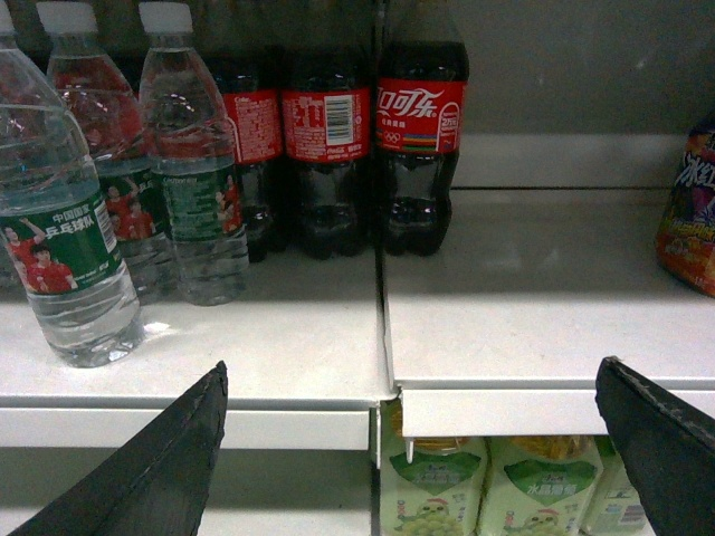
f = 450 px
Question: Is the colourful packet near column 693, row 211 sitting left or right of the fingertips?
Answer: Looks like right.

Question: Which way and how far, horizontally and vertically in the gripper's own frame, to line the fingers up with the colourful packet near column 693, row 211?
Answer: Go 26.1 centimeters right and 7.0 centimeters down.

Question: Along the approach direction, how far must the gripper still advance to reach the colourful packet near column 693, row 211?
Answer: About 27.9 centimeters along the axis.

